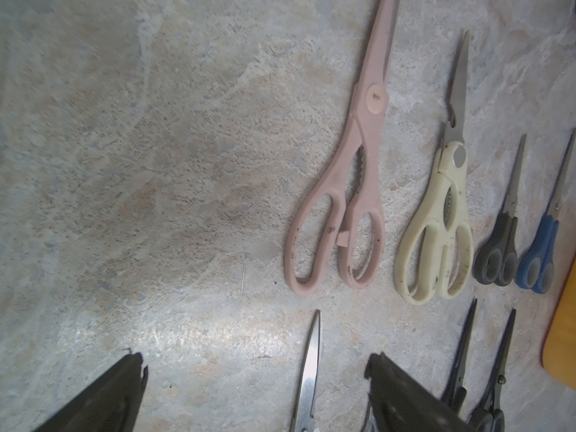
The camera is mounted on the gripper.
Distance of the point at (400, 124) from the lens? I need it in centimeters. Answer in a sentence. The range from the camera to the point at (400, 124) is 18.6 centimeters.
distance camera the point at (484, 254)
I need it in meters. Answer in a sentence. The point at (484, 254) is at a depth of 0.246 meters.
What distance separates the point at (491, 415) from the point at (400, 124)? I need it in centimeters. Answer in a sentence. Taking depth into account, the point at (491, 415) and the point at (400, 124) are 32.5 centimeters apart.
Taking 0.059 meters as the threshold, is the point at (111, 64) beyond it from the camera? Yes
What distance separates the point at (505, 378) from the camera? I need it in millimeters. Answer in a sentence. The distance from the camera to the point at (505, 378) is 314 millimeters.
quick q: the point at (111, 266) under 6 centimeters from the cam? No
